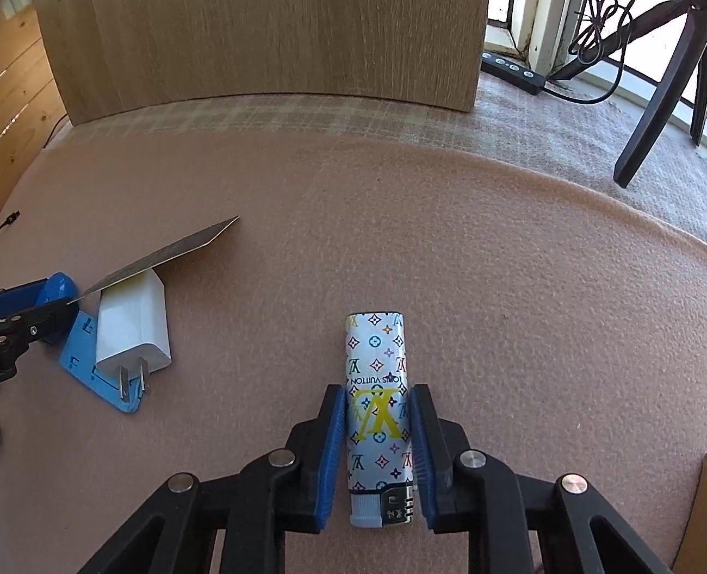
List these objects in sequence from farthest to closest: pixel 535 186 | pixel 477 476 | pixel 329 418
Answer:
pixel 535 186 > pixel 329 418 > pixel 477 476

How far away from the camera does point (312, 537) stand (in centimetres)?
10.1

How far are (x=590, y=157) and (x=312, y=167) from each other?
184 millimetres

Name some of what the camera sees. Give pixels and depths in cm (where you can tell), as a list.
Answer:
- patterned lighter [377,394]: 10.9 cm
- tripod [663,89]

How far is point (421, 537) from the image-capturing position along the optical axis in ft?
0.32

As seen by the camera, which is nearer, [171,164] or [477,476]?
[477,476]

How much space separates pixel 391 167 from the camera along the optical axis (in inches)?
6.98

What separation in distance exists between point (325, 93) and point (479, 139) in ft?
0.39

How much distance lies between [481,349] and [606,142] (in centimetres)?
20.0

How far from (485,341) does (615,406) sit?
6.9 centimetres

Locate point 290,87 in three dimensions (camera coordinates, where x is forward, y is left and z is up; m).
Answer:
(0.227, 0.051, 0.157)

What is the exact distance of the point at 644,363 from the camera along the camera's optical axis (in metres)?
0.11

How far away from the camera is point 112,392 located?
0.13m

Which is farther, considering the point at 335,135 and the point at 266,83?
the point at 266,83

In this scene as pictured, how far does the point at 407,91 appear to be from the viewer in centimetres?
20.2

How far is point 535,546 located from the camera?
8.7cm

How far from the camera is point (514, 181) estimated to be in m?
0.16

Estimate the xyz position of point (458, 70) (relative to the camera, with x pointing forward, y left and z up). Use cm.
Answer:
(17.6, -6.4, 14.1)
